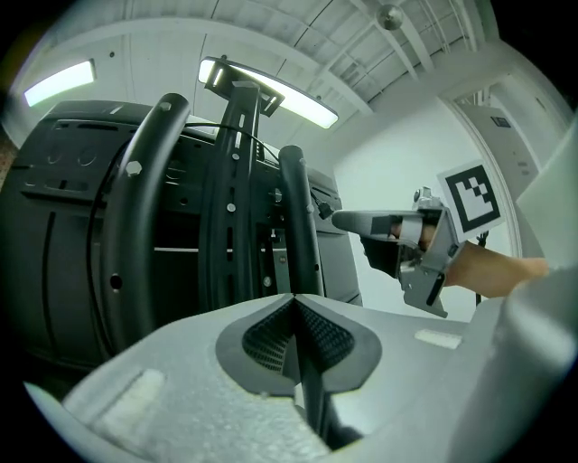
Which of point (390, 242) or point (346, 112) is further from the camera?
point (346, 112)

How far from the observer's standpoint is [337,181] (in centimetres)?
158.5

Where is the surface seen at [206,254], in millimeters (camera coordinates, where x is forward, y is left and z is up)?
(140, 96, -30)

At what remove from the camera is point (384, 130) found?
1035 millimetres

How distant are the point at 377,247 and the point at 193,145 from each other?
0.283 m

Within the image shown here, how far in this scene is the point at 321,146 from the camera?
70.86 inches

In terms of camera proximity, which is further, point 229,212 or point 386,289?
point 386,289

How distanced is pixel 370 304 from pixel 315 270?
137.5 cm

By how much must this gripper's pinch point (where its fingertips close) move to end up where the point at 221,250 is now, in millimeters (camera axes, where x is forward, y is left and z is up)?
(42, 90, 27)

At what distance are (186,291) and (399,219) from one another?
0.892ft

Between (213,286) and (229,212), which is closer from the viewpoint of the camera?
(213,286)

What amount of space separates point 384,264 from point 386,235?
48mm

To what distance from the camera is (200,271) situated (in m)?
0.134

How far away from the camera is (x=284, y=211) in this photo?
0.713ft

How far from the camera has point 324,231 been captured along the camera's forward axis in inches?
12.25

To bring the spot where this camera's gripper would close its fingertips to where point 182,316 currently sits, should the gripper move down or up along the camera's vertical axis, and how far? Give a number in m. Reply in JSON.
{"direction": "down", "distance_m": 0.065}

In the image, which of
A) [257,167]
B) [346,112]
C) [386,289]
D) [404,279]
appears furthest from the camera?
[346,112]

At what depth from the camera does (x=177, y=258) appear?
155 mm

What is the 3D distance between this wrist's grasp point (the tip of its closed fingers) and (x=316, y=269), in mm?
85

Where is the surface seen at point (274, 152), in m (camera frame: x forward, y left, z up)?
(0.436, 0.057, 0.264)

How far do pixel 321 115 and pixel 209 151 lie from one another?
4.156 feet

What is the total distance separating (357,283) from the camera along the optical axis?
50.4cm

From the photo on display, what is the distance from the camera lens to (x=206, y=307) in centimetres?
12.5

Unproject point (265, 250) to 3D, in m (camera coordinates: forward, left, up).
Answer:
(0.247, 0.047, -0.042)

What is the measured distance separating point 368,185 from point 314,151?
42.88 inches

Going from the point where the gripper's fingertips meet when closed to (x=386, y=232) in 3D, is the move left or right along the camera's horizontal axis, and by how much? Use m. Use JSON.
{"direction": "right", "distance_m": 0.091}

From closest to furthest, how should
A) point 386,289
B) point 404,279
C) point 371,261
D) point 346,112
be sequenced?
point 404,279
point 371,261
point 386,289
point 346,112
